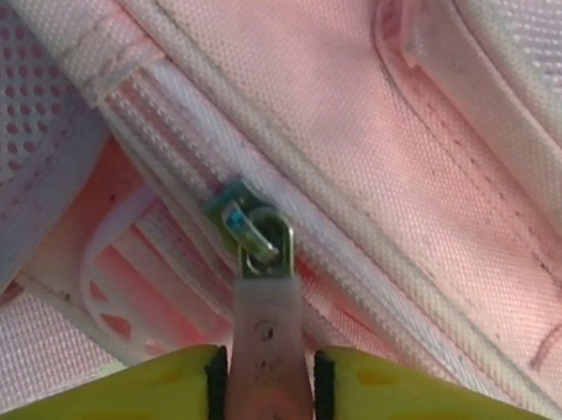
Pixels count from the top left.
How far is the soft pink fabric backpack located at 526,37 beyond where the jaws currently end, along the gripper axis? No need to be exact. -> 3 centimetres
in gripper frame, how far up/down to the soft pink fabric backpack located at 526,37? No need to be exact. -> Up: 5 centimetres
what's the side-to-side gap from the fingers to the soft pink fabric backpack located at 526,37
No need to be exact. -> Right: 4 centimetres
